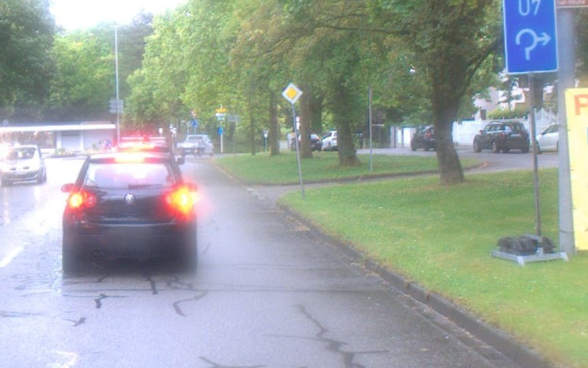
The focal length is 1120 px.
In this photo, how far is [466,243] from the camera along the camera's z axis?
15.2m

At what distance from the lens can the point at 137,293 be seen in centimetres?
1194

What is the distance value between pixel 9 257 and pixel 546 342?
9410mm

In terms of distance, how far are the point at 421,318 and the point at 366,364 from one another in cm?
207

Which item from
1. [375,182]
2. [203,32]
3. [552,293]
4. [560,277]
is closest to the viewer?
[552,293]

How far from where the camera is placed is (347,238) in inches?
702

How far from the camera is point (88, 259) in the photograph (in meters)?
13.9

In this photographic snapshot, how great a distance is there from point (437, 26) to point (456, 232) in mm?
11250

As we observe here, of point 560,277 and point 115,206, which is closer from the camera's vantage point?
point 560,277

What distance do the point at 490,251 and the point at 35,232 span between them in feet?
32.0

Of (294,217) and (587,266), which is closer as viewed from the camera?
(587,266)

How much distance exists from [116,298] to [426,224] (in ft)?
27.4

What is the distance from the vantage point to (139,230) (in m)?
13.5

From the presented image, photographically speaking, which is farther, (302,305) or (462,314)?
(302,305)

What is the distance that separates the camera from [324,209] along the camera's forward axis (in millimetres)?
24308

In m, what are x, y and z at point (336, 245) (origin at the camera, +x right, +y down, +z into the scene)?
(0.67, 0.94, 18.20)

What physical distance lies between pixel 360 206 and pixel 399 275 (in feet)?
37.0

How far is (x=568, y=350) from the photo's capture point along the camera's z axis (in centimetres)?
796

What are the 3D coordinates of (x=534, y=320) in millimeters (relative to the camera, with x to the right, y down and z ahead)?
(1865, 1013, 9048)

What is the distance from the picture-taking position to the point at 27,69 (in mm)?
52454

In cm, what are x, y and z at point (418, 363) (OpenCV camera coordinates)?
(91, 125, 840)

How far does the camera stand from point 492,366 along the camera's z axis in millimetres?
8482

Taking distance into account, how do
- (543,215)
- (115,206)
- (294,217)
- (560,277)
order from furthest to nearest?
(294,217)
(543,215)
(115,206)
(560,277)
